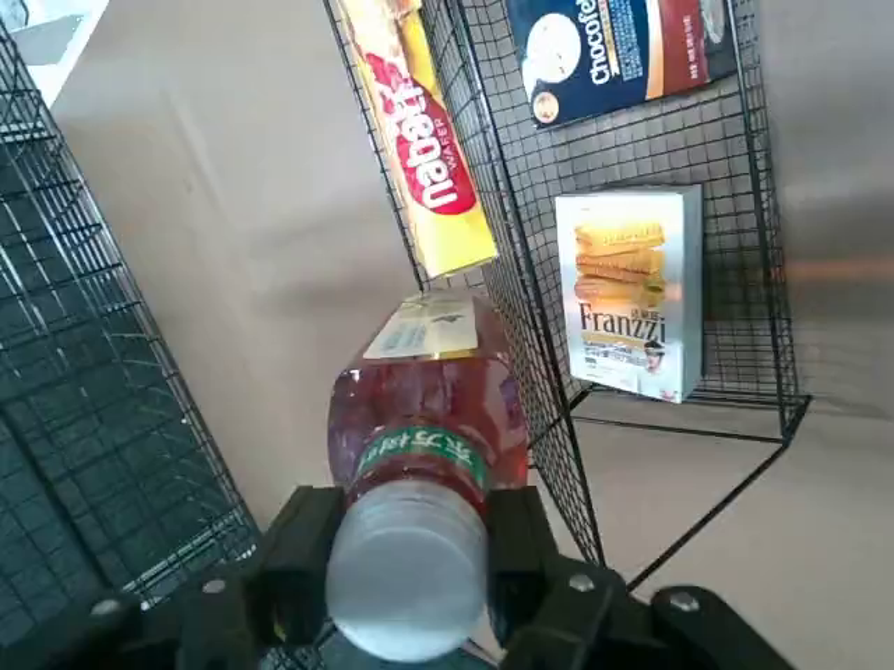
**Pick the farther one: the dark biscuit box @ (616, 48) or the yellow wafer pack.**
the dark biscuit box

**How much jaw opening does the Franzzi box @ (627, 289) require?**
~10.4 centimetres

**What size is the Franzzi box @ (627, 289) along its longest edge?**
~16.0 centimetres

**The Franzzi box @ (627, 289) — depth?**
~40.0 centimetres

